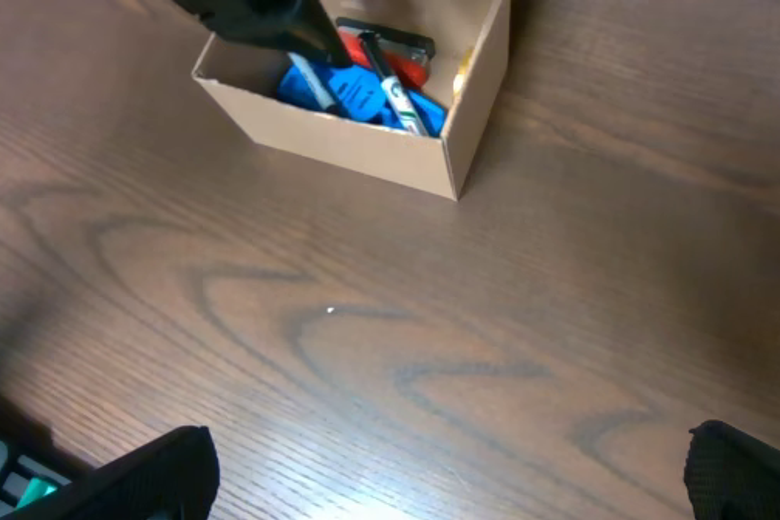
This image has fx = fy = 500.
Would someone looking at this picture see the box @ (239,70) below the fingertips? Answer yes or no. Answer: no
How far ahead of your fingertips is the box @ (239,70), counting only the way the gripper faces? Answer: 35.2 cm
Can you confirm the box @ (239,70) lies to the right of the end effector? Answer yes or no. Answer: no
